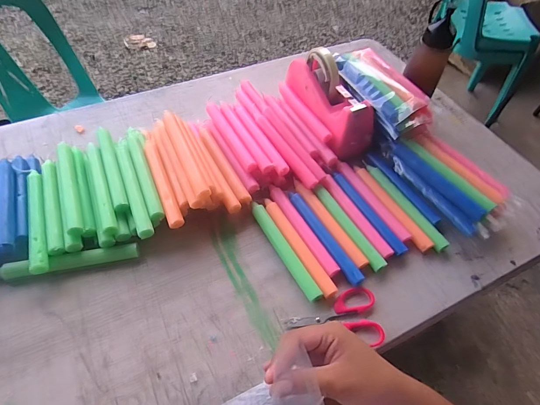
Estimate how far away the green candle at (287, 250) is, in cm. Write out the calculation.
Edges: (252, 203), (317, 300)
True size ~ 15.6 cm
Size in pixels = sqrt((317 - 252)**2 + (300 - 203)**2) = 117 px
Focal length ~ 330 px
Depth = focal length * true size / size in pixels = 330 * 15.6 / 117 = 44.0 cm
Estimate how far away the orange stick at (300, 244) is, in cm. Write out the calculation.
Edges: (267, 198), (333, 296)
True size ~ 15.9 cm
Size in pixels = sqrt((333 - 267)**2 + (296 - 198)**2) = 118 px
Depth = focal length * true size / size in pixels = 330 * 15.9 / 118 = 44.5 cm
